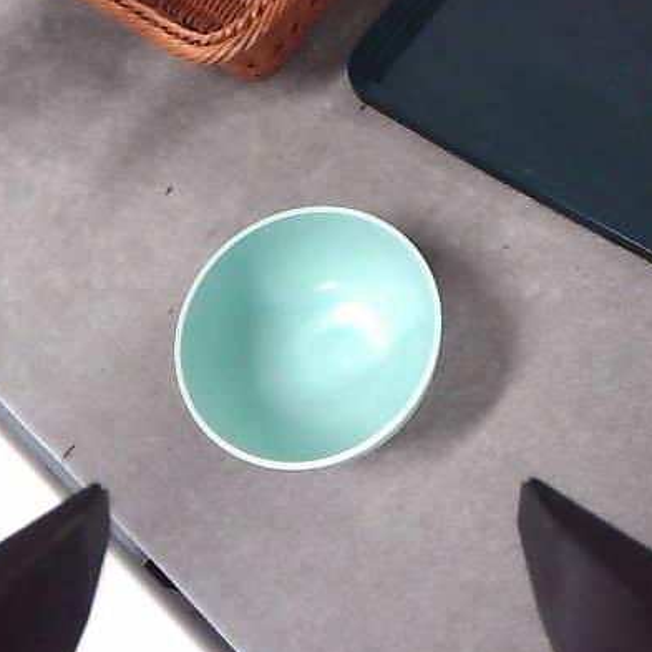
from the fingertips, is the dark flat tray at (616, 97) under 60 centimeters away
Reply YES or NO.
YES

from the fingertips, is the empty teal bowl at (309, 337) under 12 centimeters away
Reply YES or NO.
NO

